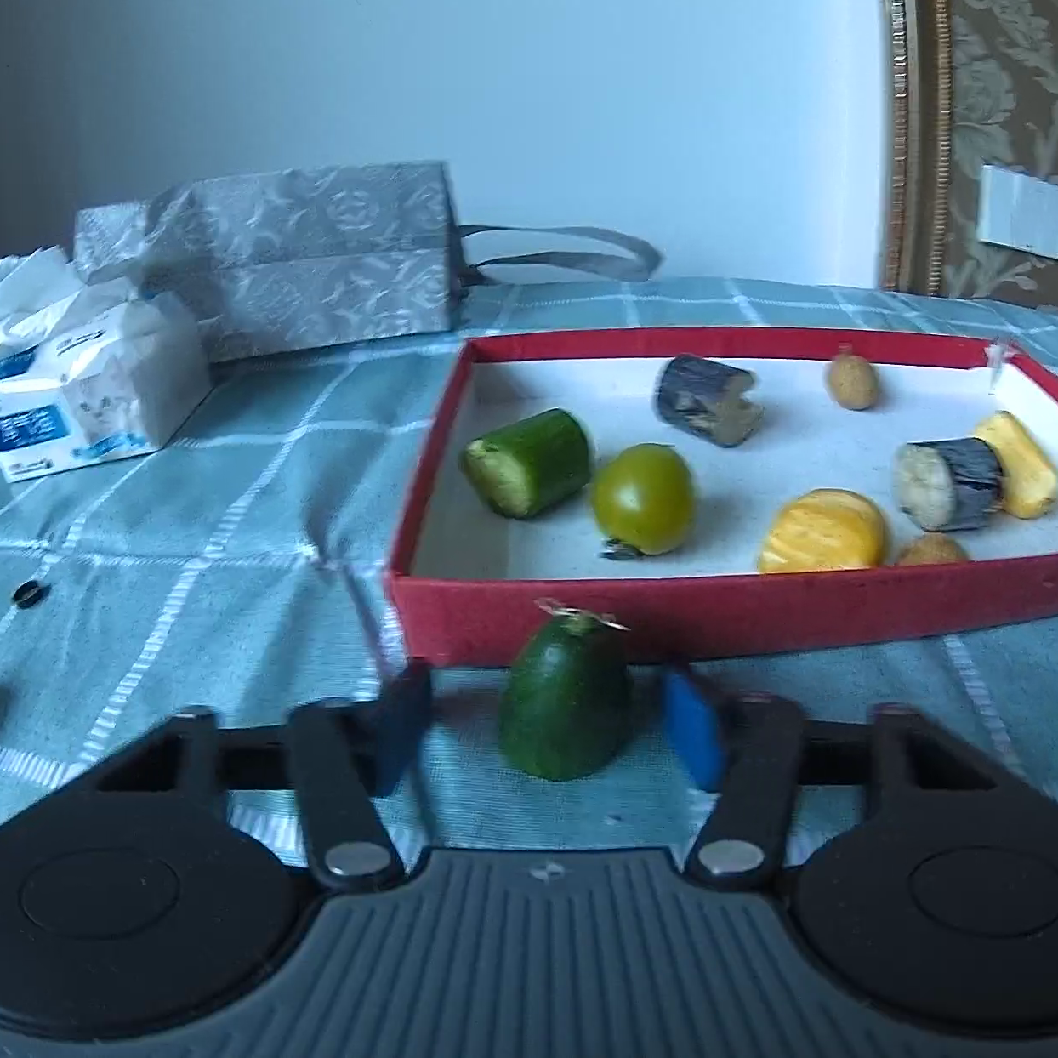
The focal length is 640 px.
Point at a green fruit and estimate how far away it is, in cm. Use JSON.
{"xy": [645, 487], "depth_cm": 19.3}
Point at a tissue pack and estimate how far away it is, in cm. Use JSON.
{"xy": [73, 372], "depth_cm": 26.8}
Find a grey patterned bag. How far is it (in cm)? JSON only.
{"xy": [281, 261], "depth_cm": 37.8}
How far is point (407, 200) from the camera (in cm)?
36.7
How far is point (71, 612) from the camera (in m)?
0.20
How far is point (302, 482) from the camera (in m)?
0.27
